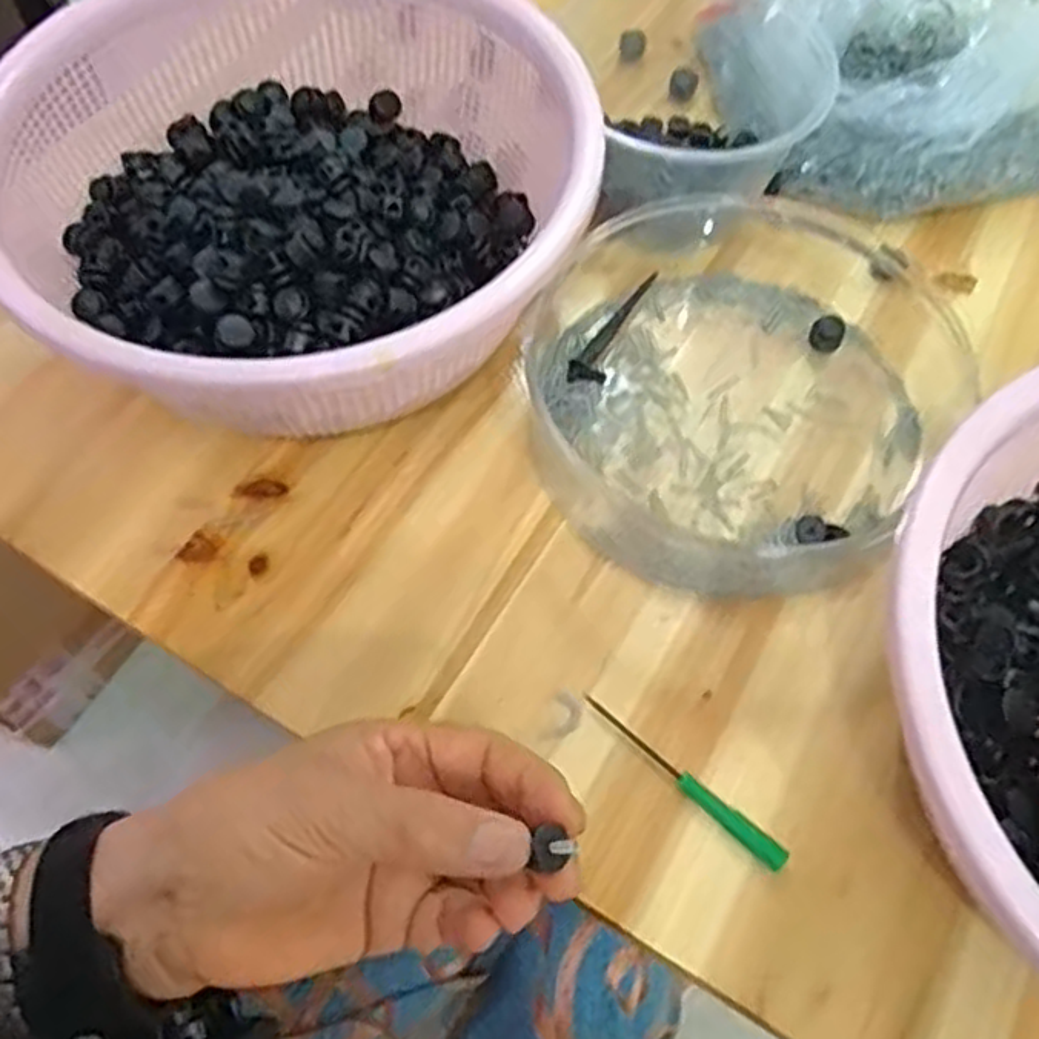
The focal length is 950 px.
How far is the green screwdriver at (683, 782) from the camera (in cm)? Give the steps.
Edges: (586, 696), (784, 865)
Physical size parallel to the image plane ≈ 10.6 cm
Size in pixels = √((784 - 586)² + (865 - 696)²) = 260 px
Depth = focal length · physical size / size in pixels = 950 · 10.6 / 260 = 38.7 cm
